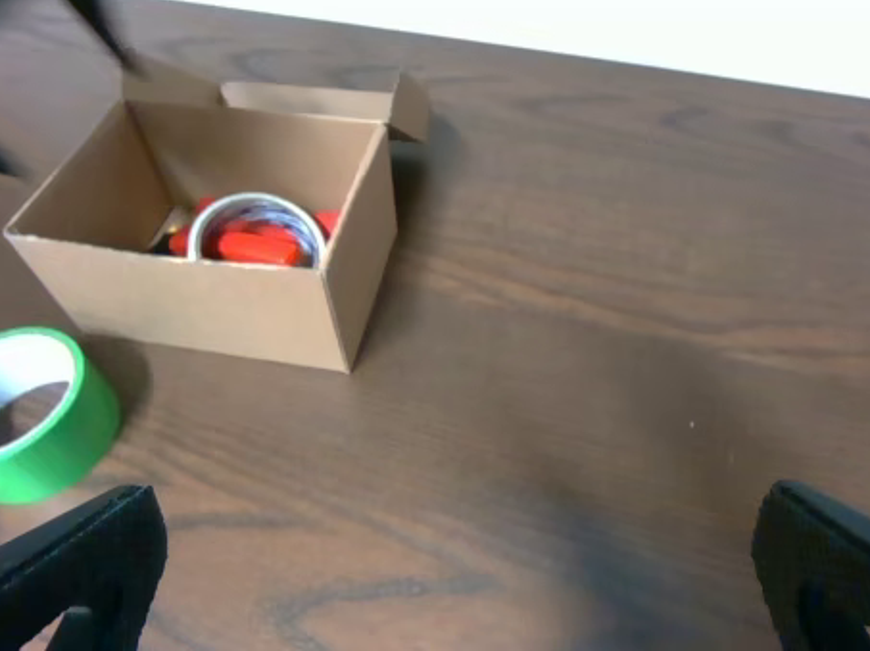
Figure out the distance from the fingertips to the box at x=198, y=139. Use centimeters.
Roughly 42.6 centimeters.
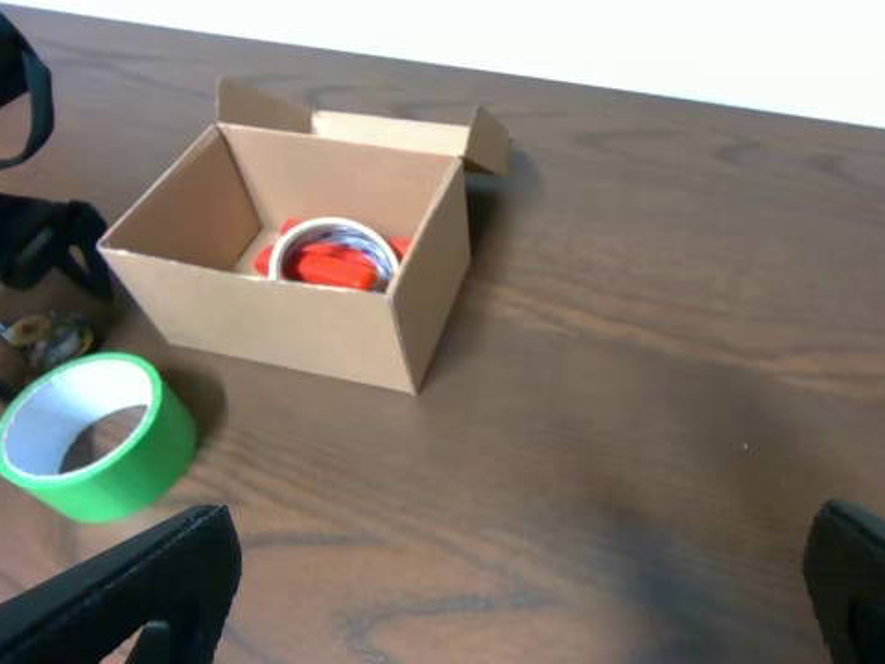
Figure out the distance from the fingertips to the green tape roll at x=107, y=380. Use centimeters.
Roughly 38.1 centimeters.
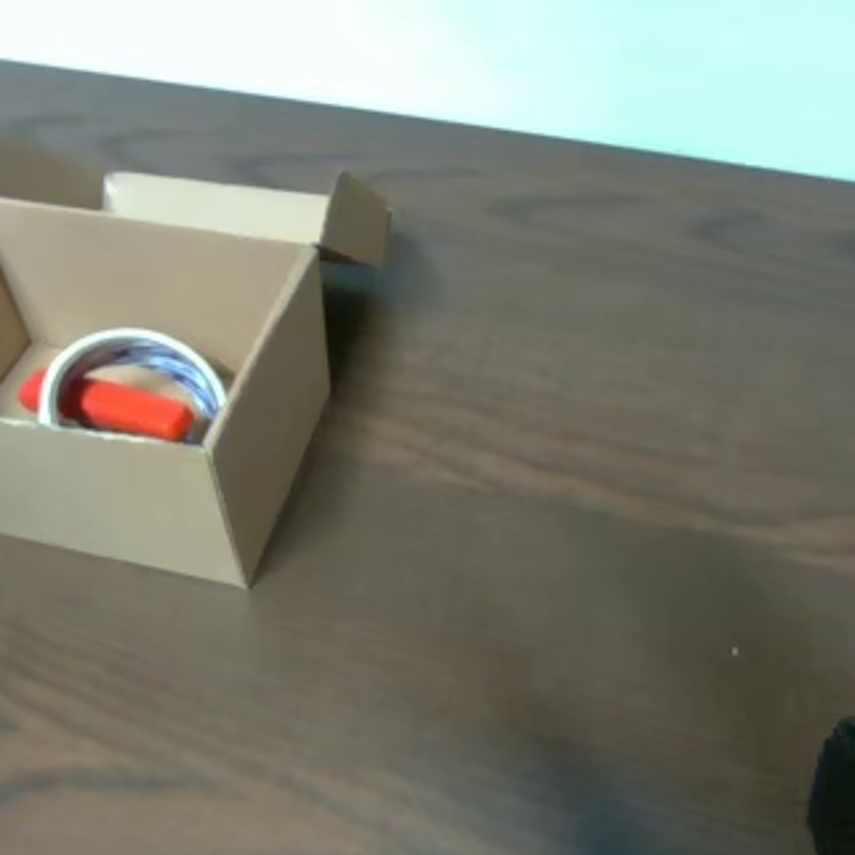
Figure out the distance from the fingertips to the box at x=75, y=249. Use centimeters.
Roughly 41.8 centimeters.
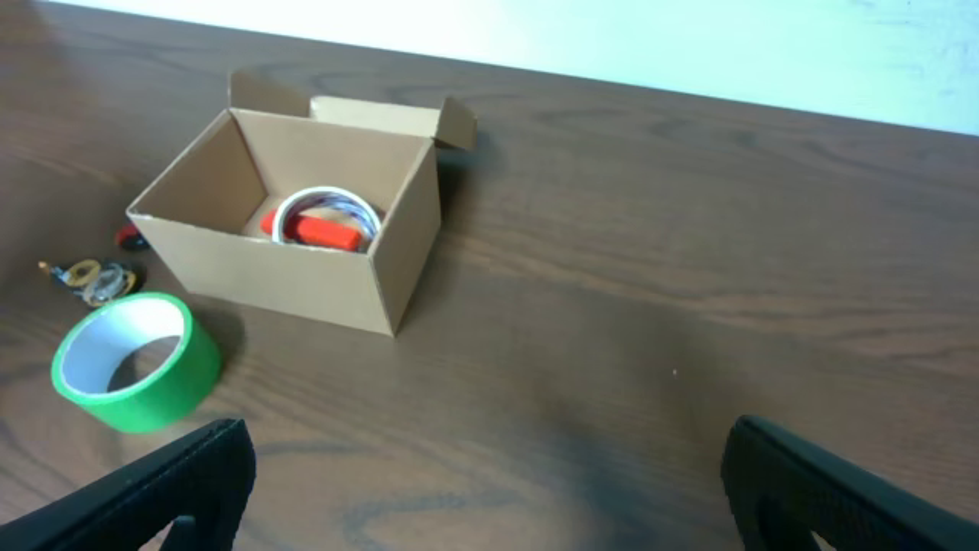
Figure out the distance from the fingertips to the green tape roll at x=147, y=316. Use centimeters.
Roughly 38.4 centimeters.
